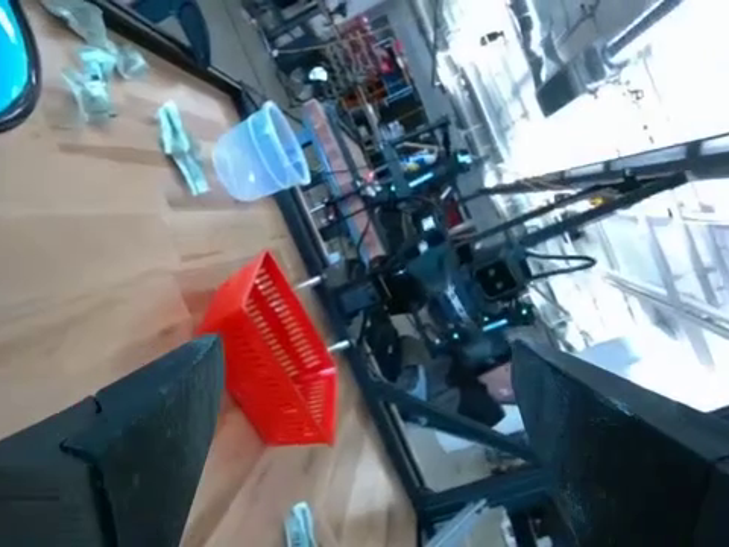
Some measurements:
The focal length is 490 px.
- more distant: the spot at [3, 316] or the spot at [716, 22]: the spot at [716, 22]
- distance camera to the spot at [450, 307]: 24.2 inches
- closest between the spot at [605, 421] and the spot at [441, 505]: the spot at [605, 421]
- point-to-point distance the spot at [605, 421]–the spot at [716, 22]: 122.3 inches
